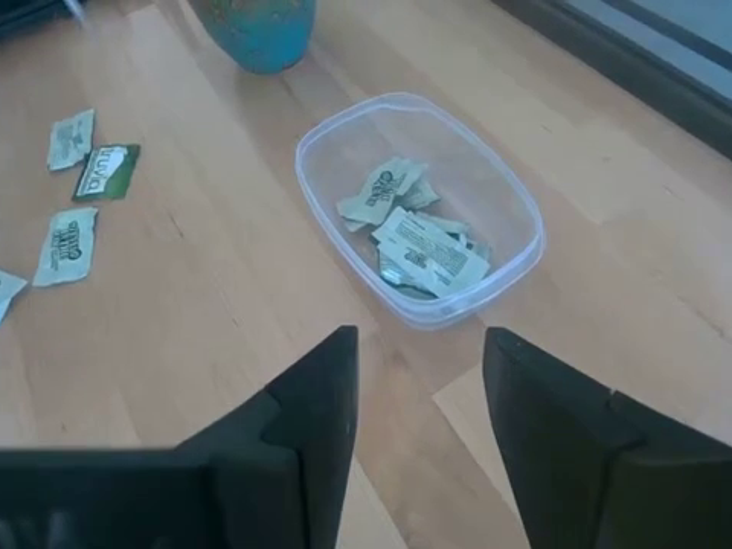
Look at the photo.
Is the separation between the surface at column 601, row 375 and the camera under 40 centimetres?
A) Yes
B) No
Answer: A
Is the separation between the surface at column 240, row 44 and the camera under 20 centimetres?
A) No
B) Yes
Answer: A
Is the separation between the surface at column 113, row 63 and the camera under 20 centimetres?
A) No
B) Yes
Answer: A
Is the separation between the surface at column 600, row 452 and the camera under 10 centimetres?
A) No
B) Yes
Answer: B
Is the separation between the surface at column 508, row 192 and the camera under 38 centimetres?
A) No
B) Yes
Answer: B
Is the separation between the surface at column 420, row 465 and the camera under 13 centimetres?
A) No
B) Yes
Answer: A
